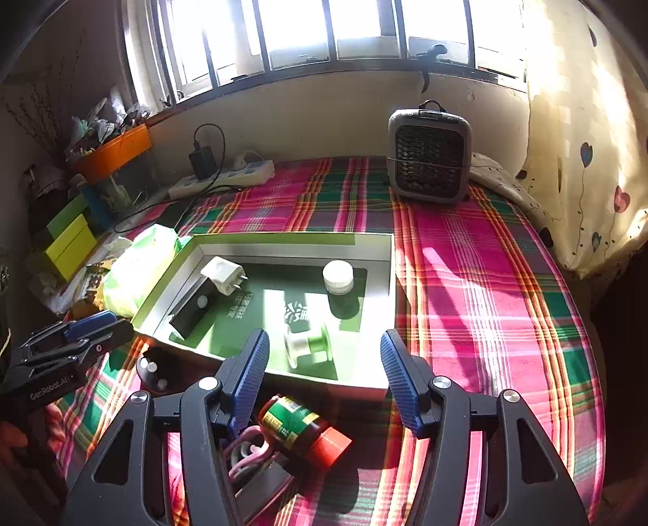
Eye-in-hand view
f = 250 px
<question>How distant is the silver shaver at (x=194, y=311) from the grey fan heater at (x=429, y=161)?</question>
<answer>0.337 metres or so.</answer>
<question>Quick one: depth of the white charger plug at (x=223, y=274)?</question>
<answer>Roughly 0.245 metres.</answer>
<question>Is the white round cap at (x=337, y=275) located more distant from the camera compared to the red cap at (x=330, y=447)? Answer yes or no.</question>
<answer>yes</answer>
<question>Estimate the distance from the camera to the grey fan heater at (x=429, y=161).</question>
<answer>Roughly 0.290 metres.</answer>
<question>ok so the pink clip at (x=246, y=453) and the silver shaver at (x=194, y=311), which one is further away from the camera in this shot</question>
<answer>The silver shaver, it's more distant.</answer>
<question>Out of the green box lid at (x=291, y=239) and the dark round disc at (x=156, y=370), which is closer in?</question>
<answer>The nearer one is the dark round disc.</answer>
<question>What distance is the spot at (x=426, y=357) from the camera at?</question>
<answer>Roughly 0.177 metres.</answer>
<question>How far from the camera would you say the spot at (x=354, y=225) is?</question>
<answer>About 0.313 metres from the camera.</answer>
